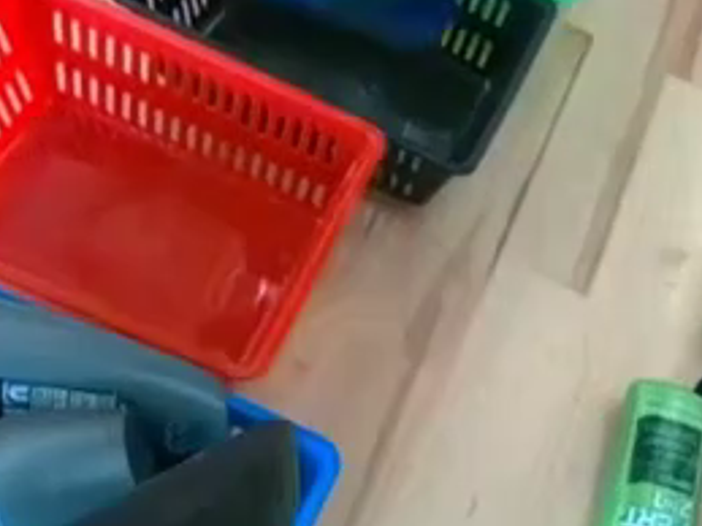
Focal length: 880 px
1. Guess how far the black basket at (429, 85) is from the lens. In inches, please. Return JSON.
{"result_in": 16.2}
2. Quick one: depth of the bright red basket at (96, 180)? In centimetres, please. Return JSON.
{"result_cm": 36.6}
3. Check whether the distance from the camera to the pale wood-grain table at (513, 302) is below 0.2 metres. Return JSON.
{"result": false}
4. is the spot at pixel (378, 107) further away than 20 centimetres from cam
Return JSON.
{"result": true}
